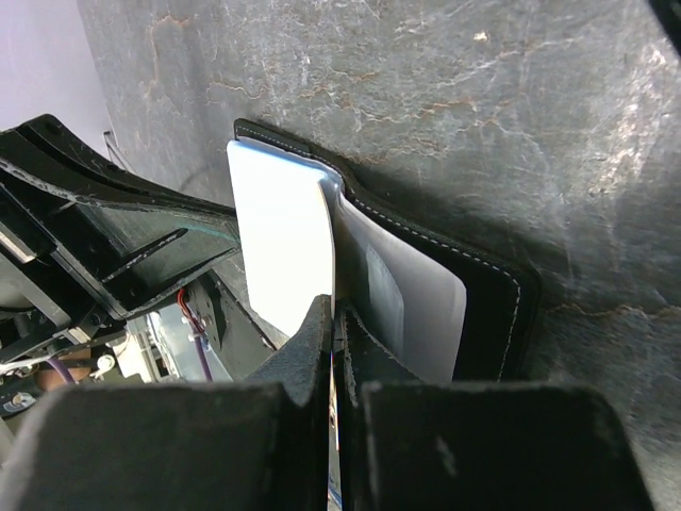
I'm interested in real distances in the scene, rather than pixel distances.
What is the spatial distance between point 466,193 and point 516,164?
16mm

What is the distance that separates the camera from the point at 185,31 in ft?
0.738

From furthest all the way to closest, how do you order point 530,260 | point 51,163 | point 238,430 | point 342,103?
point 51,163 → point 342,103 → point 530,260 → point 238,430

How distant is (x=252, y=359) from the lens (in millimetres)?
320

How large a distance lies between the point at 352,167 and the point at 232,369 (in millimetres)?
291

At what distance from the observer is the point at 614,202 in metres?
0.079

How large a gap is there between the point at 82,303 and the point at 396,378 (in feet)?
0.635

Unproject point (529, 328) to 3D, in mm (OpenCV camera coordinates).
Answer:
(47, 18, 102)

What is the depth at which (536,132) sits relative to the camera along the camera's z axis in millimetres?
87

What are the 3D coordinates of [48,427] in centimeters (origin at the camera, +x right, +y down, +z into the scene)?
(-2.2, 1.3, 3.2)

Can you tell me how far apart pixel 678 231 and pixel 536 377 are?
0.051m

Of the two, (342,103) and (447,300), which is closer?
(447,300)

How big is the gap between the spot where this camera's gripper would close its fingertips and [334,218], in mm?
32

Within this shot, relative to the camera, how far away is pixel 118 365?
1.267 meters

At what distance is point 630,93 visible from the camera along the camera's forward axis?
0.071 meters

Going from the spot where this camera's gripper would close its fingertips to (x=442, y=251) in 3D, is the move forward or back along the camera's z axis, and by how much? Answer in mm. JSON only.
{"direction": "back", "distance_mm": 38}

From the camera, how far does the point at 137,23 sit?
29.2 cm

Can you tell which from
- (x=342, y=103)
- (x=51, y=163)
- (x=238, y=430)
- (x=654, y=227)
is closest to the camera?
(x=238, y=430)

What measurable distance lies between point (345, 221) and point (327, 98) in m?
0.042

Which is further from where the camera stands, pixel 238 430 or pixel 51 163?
pixel 51 163

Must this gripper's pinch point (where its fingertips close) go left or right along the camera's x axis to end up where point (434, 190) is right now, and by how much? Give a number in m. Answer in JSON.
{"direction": "right", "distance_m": 0.029}

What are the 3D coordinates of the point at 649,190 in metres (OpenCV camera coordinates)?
(0.055, -0.012, 0.074)

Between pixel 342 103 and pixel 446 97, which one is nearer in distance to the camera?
pixel 446 97

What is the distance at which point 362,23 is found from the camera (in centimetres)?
11.7

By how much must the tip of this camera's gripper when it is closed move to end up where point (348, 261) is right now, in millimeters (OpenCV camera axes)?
(6, -16, 4)

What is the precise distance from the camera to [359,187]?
0.137 m

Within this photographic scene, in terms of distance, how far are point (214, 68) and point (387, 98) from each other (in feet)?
0.424
